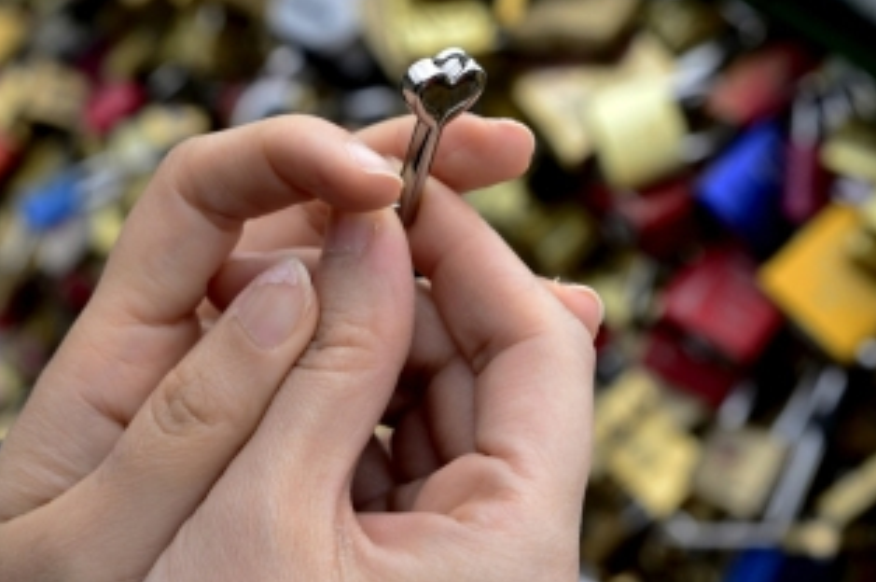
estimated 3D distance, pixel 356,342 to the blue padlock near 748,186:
28 centimetres
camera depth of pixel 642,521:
71 centimetres
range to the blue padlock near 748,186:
69 centimetres
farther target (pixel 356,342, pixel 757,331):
pixel 757,331
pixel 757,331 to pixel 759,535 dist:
6 centimetres
